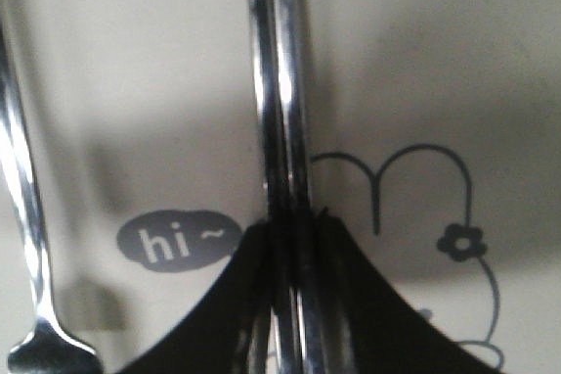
To bring the fingertips to the fork, the gripper must move 6.0 centimeters left, 2.1 centimeters down and 0.8 centimeters back.
